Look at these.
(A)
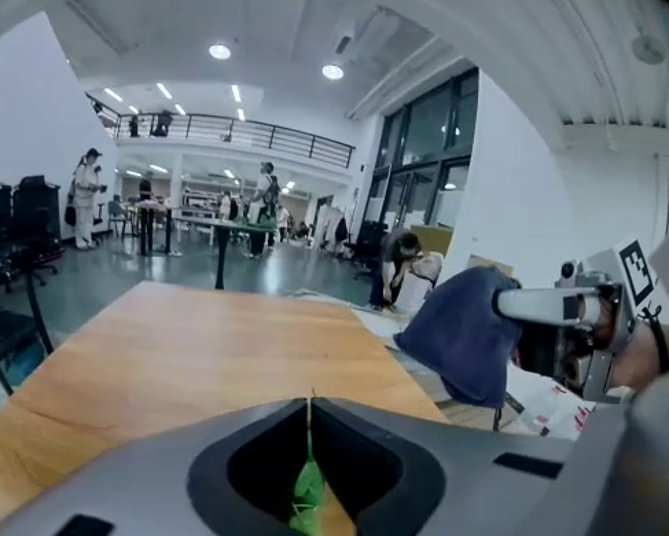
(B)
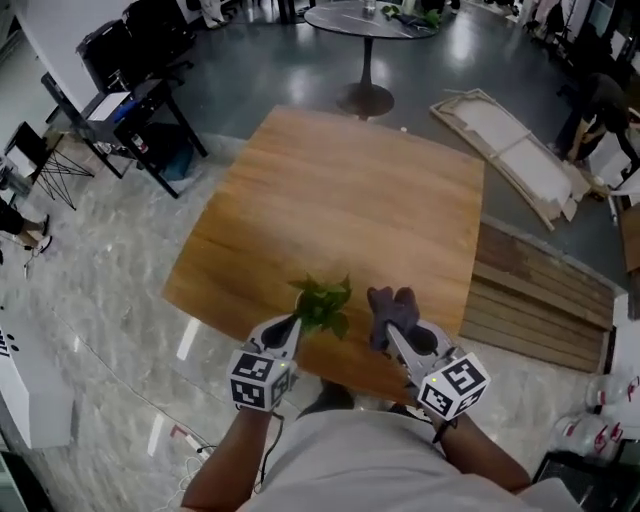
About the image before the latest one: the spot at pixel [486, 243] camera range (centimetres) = 244
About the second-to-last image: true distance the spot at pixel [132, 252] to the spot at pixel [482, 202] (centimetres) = 530
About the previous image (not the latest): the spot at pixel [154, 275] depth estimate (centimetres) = 197
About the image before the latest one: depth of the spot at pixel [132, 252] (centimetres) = 250
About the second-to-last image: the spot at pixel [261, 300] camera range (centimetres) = 90
